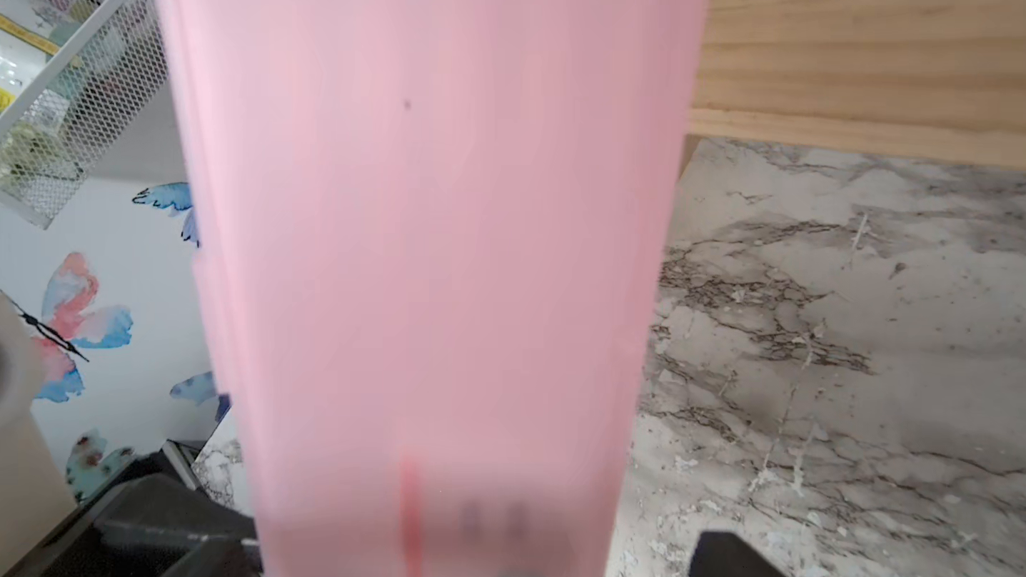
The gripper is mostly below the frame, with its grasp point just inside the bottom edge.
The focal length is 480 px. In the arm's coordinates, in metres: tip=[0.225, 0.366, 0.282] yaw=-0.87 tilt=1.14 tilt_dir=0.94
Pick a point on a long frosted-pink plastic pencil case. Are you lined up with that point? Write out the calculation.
Long frosted-pink plastic pencil case: at (430, 36)
Where the gripper would land if lowered straight down: (458, 567)
Gap right in the picture ≈ 0.033 m (measured parallel to the ground, though from here the point appears left of the landing spot)
Gap up in the picture ≈ 0.042 m
Picture right, in the arm's axes = (cos(yaw), sin(yaw)) = (cos(-0.87), sin(-0.87)) = (0.645, -0.764)
Picture up, in the arm's axes = (-sin(yaw), cos(yaw)) = (0.764, 0.645)
Move = gap right × picture right + gap up × picture up = 0.033 × (0.645, -0.764) + 0.042 × (0.764, 0.645) = (0.053, 0.002) m
New position = tip + move = (0.225, 0.366) + (0.053, 0.002) = (0.278, 0.368) m
Length of the move = √(0.053² + 0.002²) = 0.053 m
Lined up (within 0.02 m)? 0.053 ≥ 0.02, so no
